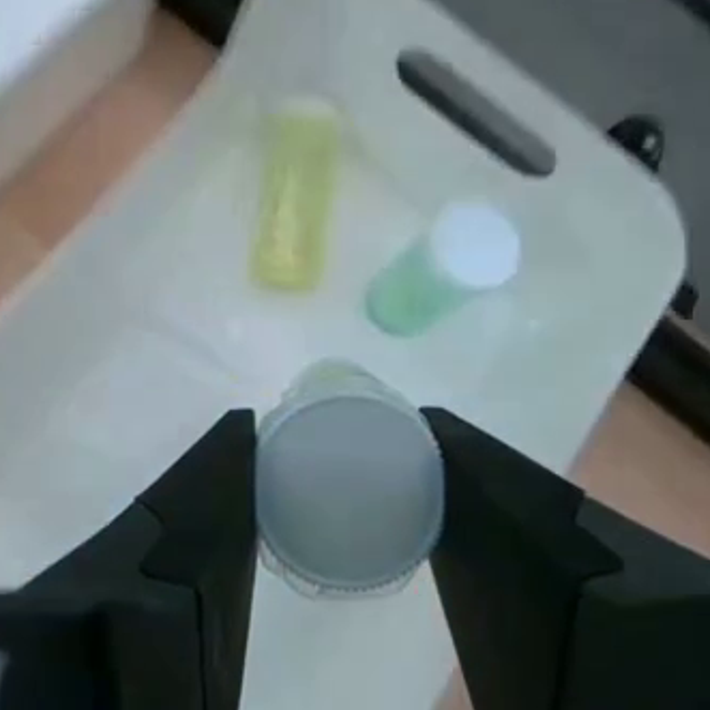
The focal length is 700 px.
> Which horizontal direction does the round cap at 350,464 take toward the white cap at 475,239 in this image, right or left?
right
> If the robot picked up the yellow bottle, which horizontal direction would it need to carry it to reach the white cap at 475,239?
right
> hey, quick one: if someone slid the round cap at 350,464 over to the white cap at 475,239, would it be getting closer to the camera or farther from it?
farther
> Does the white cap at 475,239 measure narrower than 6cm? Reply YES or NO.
YES
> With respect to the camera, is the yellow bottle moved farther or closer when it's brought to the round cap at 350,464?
closer
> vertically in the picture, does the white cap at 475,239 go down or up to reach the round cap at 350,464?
down
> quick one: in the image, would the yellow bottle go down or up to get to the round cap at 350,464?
down
